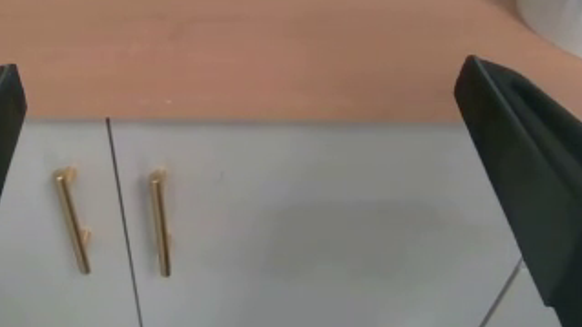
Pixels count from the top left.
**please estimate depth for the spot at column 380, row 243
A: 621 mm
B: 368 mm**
A: 621 mm

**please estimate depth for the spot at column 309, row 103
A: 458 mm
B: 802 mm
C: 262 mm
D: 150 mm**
A: 458 mm

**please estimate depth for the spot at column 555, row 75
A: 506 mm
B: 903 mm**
A: 506 mm

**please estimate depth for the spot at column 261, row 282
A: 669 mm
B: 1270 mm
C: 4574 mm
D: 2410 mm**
A: 669 mm

